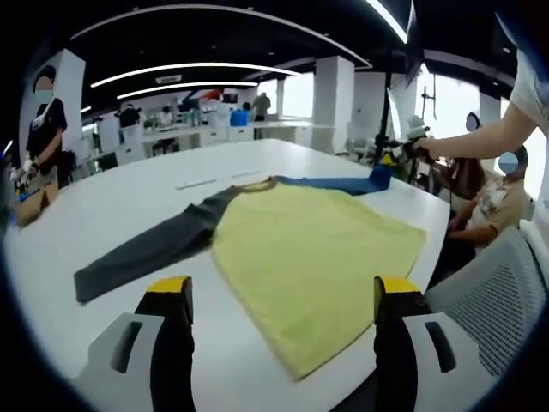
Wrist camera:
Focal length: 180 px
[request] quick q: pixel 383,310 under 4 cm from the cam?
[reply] No.
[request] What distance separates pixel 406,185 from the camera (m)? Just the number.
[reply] 0.576
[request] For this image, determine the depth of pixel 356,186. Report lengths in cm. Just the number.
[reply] 50.5
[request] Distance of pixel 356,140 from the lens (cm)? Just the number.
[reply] 311.3
